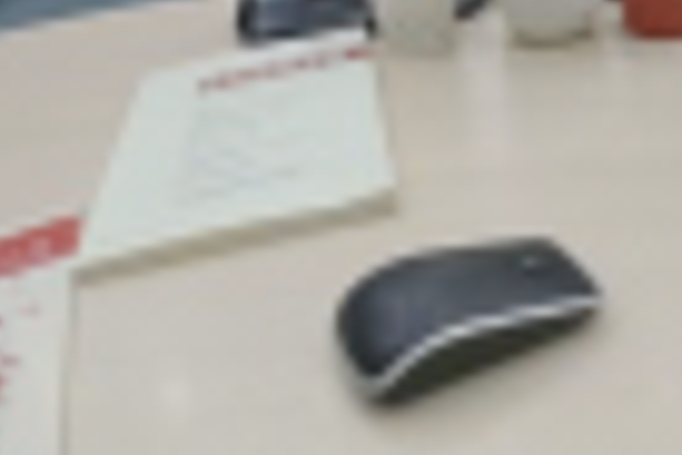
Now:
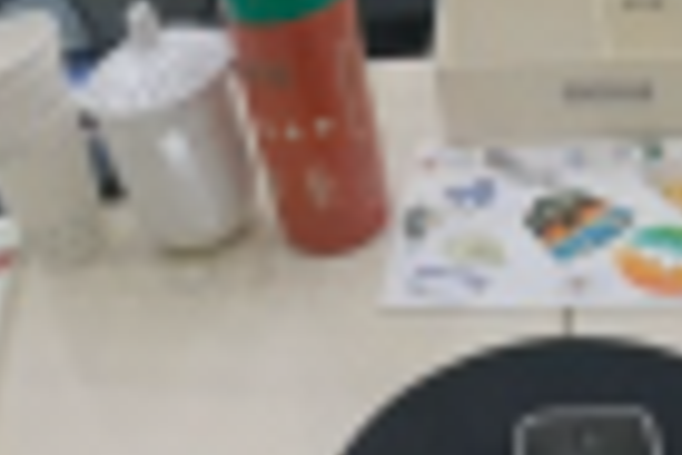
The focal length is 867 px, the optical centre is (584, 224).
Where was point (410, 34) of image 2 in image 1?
hidden
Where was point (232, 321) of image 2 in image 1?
[608, 74]
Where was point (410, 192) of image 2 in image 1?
out of view
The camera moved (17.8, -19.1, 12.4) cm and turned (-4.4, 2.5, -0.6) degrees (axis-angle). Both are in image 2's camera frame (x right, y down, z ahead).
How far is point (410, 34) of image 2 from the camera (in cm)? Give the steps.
Same point in image 1: hidden, so can't triangulate
Estimated depth: about 204.0 cm
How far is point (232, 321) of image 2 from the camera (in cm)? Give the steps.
Same point in image 1: (608, 74)
Lens distortion: too large to triangulate
Estimated depth: about 42.7 cm
